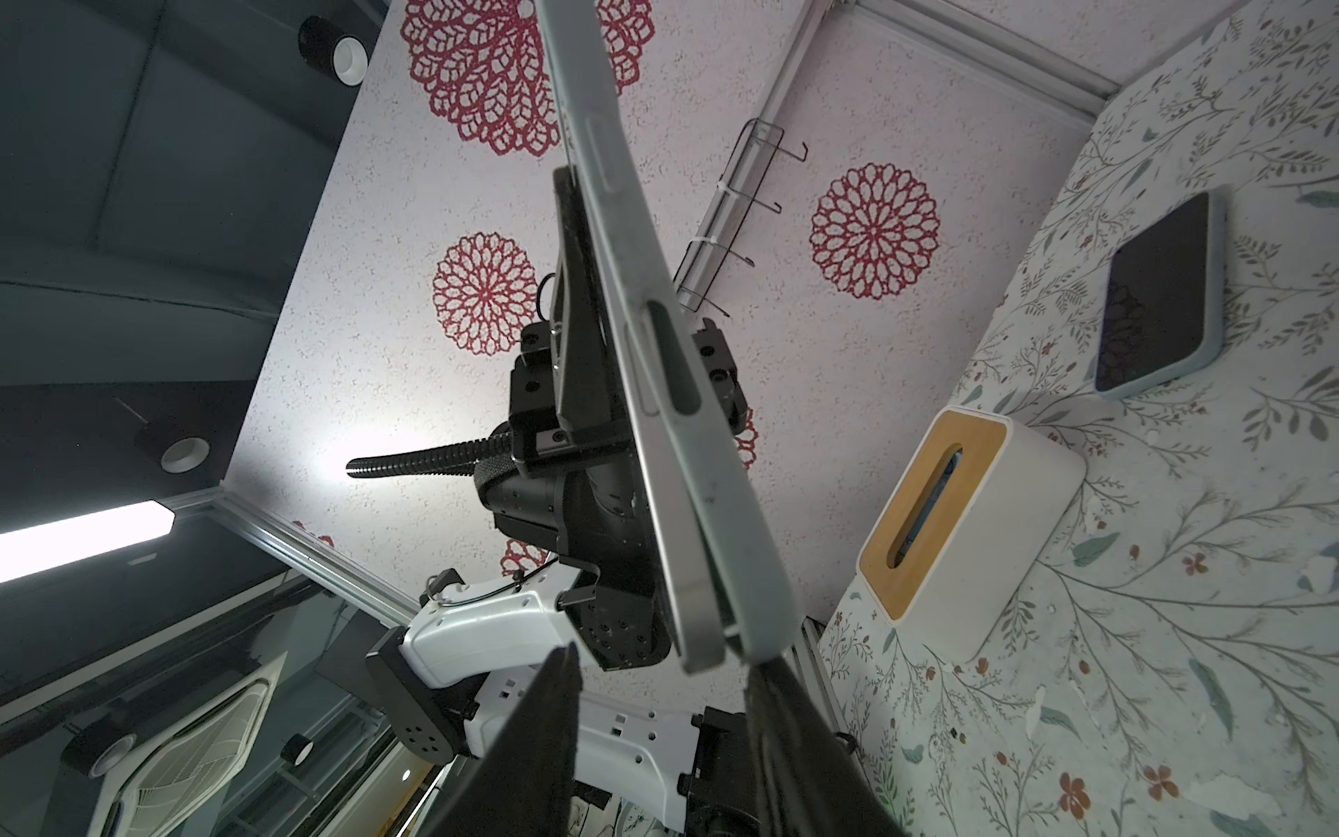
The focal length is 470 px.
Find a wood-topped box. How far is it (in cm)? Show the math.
Location: (964, 521)
Endpoints: (905, 634), (1023, 424)
Span in the image = √((1023 − 905)² + (634 − 424)²) = 241 px
True span ≈ 17.4 cm
Depth = focal length × true span / span in the image = 470 × 17.4 / 241 = 33.9 cm
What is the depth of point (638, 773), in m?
0.360
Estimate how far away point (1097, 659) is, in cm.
27.6
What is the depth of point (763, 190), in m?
0.660
